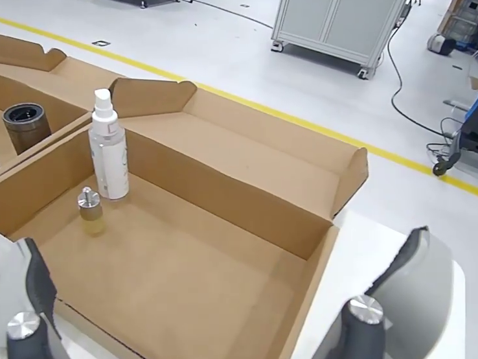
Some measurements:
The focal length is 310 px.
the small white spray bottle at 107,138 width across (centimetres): 3.9
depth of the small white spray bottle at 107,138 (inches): 13.4
